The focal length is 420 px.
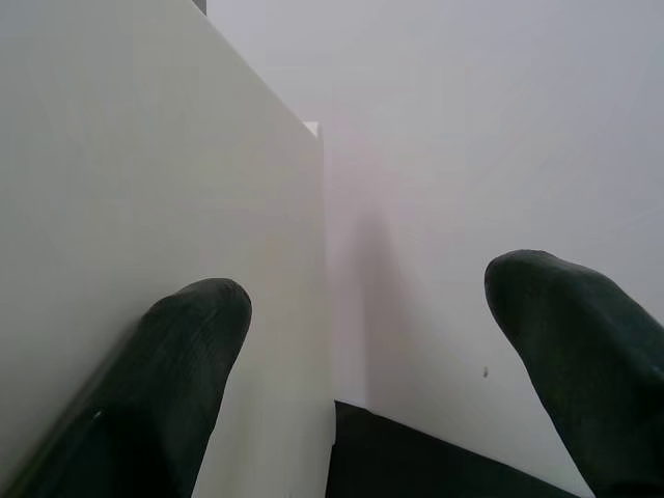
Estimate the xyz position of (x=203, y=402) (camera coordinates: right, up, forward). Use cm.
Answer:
(-2.2, -2.7, 7.2)

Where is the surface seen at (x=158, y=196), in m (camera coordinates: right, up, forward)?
(-0.039, 0.011, 0.095)

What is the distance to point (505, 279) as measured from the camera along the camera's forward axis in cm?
9.4

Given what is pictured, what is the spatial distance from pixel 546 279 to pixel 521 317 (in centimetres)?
1.2

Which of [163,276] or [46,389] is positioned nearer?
[46,389]

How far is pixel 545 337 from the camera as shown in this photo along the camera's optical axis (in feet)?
0.256

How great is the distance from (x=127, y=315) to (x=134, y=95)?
0.152 feet

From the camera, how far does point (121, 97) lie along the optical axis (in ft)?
0.282

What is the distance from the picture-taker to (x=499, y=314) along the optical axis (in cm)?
9.7

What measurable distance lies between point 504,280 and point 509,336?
0.041ft

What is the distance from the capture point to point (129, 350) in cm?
6.6

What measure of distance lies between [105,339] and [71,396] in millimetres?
11

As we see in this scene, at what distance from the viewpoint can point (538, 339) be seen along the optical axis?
0.081 m

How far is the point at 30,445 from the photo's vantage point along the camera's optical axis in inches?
2.50

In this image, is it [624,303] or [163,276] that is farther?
[163,276]

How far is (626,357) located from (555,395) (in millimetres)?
20

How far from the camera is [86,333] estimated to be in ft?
0.235

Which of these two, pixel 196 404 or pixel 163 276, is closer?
pixel 196 404

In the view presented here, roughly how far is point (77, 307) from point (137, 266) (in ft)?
0.057

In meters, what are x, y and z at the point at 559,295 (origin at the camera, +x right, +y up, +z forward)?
(0.040, -0.009, 0.074)

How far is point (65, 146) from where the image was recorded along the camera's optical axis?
0.072 metres
